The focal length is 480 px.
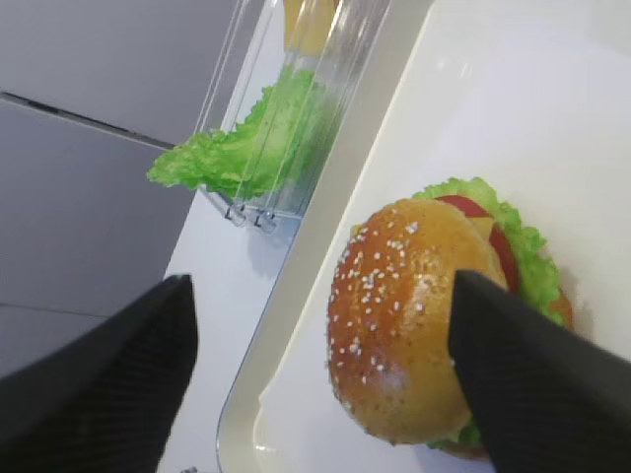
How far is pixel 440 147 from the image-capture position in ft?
0.90

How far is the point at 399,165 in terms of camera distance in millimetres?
300

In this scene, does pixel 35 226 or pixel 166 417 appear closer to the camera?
pixel 166 417

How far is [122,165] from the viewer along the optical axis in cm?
85.8

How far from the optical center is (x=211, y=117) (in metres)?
0.42

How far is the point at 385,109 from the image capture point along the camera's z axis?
1.058ft

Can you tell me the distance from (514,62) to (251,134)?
0.739ft

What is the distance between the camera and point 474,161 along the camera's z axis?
252mm

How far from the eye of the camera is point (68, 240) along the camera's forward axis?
34.34 inches

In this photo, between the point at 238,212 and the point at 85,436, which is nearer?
the point at 85,436

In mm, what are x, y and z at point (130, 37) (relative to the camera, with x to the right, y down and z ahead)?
(-298, -282, 779)

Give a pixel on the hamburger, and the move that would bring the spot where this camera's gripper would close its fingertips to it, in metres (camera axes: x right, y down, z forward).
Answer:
(434, 336), offset (0.036, 0.010, 0.031)

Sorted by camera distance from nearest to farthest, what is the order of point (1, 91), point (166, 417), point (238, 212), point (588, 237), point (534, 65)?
point (166, 417), point (588, 237), point (534, 65), point (238, 212), point (1, 91)

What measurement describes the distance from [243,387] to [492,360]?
11.56 inches

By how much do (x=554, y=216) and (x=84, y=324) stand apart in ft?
3.08

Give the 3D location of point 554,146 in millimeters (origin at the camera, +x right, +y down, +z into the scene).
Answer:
(106, -30, 217)

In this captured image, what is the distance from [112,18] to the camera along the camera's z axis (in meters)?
0.76

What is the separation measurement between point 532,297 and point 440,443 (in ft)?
0.24
